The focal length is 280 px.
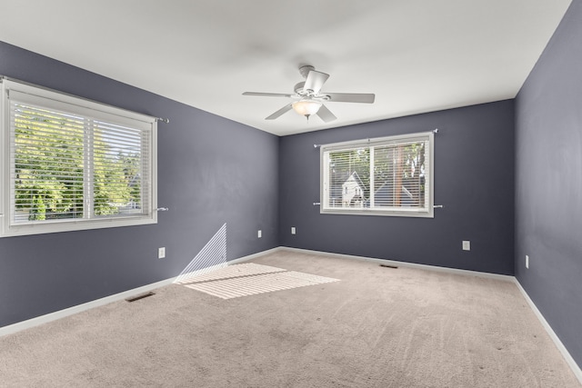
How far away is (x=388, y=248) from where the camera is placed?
14.6ft

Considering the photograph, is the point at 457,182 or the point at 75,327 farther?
the point at 457,182

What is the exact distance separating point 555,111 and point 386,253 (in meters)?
2.86

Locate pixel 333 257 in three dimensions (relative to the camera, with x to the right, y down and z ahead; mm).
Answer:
(746, 1123, 4926)

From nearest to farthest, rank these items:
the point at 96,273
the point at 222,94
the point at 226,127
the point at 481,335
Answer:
the point at 481,335 < the point at 96,273 < the point at 222,94 < the point at 226,127

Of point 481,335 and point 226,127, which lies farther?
point 226,127

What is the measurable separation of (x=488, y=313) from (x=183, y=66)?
146 inches

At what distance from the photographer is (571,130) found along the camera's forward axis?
1877 mm

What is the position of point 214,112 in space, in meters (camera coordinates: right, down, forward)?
(-1.13, -1.20, 4.09)

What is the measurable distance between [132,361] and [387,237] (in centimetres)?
370

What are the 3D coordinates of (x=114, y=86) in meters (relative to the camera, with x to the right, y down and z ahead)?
(-1.87, -1.14, 2.96)

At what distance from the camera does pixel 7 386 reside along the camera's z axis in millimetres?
1619

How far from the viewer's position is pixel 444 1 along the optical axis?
176cm

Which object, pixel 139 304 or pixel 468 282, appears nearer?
pixel 139 304

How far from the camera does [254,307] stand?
9.05 ft

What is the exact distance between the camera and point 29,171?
2.36 metres

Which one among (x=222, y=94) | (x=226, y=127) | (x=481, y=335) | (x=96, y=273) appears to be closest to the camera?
(x=481, y=335)

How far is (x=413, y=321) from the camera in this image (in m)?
2.45

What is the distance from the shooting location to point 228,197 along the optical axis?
14.6 ft

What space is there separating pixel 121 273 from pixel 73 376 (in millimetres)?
1422

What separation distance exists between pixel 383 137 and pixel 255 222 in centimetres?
260

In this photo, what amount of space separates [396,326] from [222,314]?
5.08ft

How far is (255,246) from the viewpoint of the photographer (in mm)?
5012
